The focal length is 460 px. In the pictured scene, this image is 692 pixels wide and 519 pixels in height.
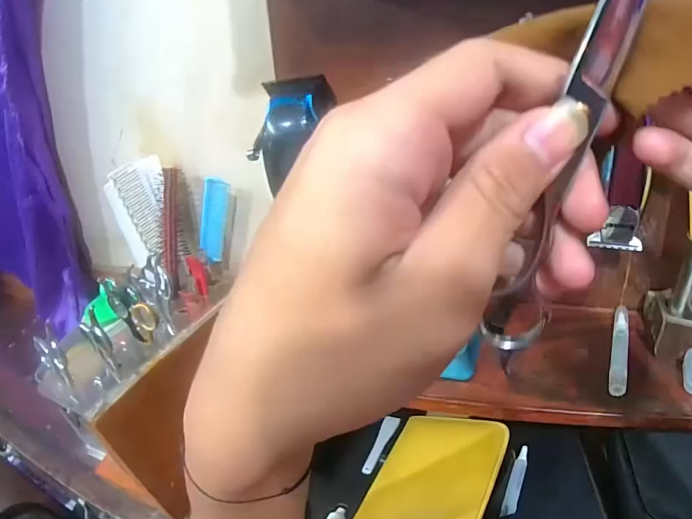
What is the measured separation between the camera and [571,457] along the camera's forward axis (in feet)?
1.025

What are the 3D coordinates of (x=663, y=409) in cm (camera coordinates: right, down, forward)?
(20.4, 9.8, 23.3)

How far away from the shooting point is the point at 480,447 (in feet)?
1.036

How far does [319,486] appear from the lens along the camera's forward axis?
35.9 centimetres

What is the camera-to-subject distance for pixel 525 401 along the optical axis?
273 mm

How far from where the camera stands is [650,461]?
0.267 meters

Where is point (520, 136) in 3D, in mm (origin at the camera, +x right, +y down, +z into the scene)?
(41, -31, 103)

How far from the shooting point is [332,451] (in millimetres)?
390

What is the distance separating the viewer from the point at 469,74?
9.9 centimetres

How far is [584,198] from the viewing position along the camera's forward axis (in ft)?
0.358

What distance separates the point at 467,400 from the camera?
0.287 m
